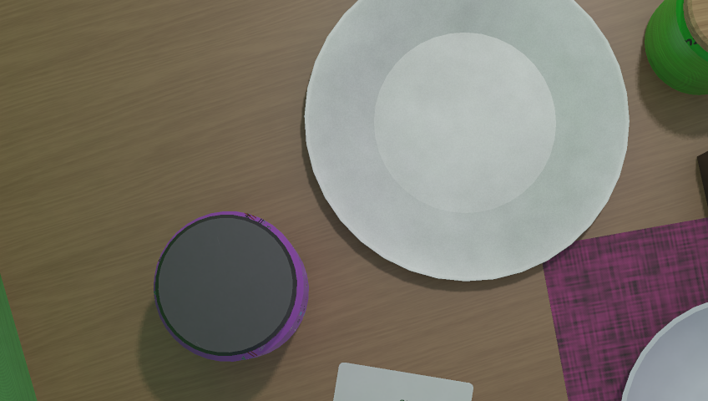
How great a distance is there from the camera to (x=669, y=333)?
0.906 metres

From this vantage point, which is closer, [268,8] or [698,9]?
[698,9]

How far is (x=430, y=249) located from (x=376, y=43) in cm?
13.6

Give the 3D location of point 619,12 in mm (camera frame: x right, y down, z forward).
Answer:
(172, -122, 955)

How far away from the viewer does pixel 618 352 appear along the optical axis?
93.5cm

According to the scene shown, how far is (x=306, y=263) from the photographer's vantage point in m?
0.940

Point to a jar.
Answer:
[230,286]

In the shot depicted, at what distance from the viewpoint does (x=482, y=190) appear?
3.086 ft

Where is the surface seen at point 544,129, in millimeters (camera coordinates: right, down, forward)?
(122, -46, 944)

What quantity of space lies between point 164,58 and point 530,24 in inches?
9.28

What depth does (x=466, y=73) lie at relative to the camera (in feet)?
3.108

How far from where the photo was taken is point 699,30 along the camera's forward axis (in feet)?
2.734

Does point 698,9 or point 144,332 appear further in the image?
point 144,332

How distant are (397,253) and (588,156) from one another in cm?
13.6

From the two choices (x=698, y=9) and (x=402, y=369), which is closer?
(x=698, y=9)

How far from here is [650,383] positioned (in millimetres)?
917

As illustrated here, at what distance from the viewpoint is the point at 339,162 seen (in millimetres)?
932

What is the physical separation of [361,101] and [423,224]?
8.8 cm
